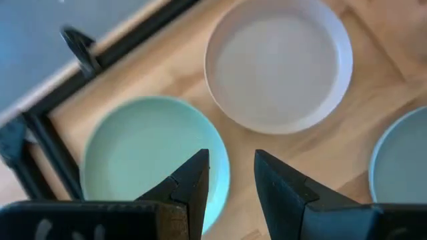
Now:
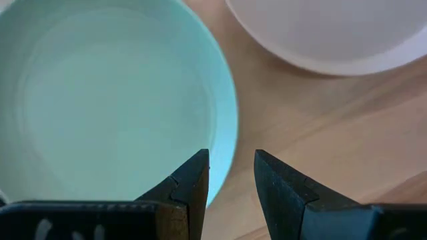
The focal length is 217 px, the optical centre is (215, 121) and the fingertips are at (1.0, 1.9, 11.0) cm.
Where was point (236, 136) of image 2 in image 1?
[229, 176]
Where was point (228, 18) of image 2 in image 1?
[217, 111]
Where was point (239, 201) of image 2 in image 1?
[237, 216]
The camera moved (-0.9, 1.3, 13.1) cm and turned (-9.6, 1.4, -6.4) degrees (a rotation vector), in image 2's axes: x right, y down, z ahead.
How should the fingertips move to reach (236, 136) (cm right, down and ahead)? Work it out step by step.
Match in image 1: (229, 176)
Lens distortion: small
Without the rotation = (229, 176) rotated by (9.6, -1.4, 6.4) degrees = (219, 139)
Disparity in x = 219 - 236 = -17 px
Pixels from centre = 219 - 215 = 4 px
Depth = (focal length * move right - pixels from centre * move ahead) / disparity = (217 * (-0.9) - 4 * 13.1) / (-17) = (-195.3 - 52.4) / (-17) = -247.7 / (-17) = 14.6 cm
Right of the camera = (x - centre x) * depth / focal length = (236 - 215) * 14.6 / 217 = 1.4 cm
Down from the camera = (y - centre y) * depth / focal length = (136 - 121) * 14.6 / 217 = 1.0 cm
Offset = (right, down, depth) - fingertips = (1.4, 1.0, 14.6) - (1.0, 1.9, 11.0) = (0.4, -0.9, 3.6) cm
Between the fingers? no
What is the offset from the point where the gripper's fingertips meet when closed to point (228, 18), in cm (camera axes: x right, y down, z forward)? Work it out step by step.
Match in image 1: (217, 111)
Lens distortion: small
Without the rotation = (217, 111) rotated by (9.6, -1.4, 6.4) degrees = (215, 74)
Disparity in y = 74 - 18 = 56 px
Pixels from centre = 74 - 121 = -47 px
Depth = (focal length * move down - pixels from centre * move ahead) / disparity = (217 * 1.3 - (-47) * 13.1) / 56 = (282.1 - (-615.7)) / 56 = 897.8 / 56 = 16.0 cm
Right of the camera = (x - centre x) * depth / focal length = (228 - 215) * 16.0 / 217 = 1.0 cm
Down from the camera = (y - centre y) * depth / focal length = (18 - 121) * 16.0 / 217 = -7.6 cm
Offset = (right, down, depth) - fingertips = (1.0, -7.6, 16.0) - (1.0, 1.9, 11.0) = (0.0, -9.5, 5.0) cm
Between the fingers? no
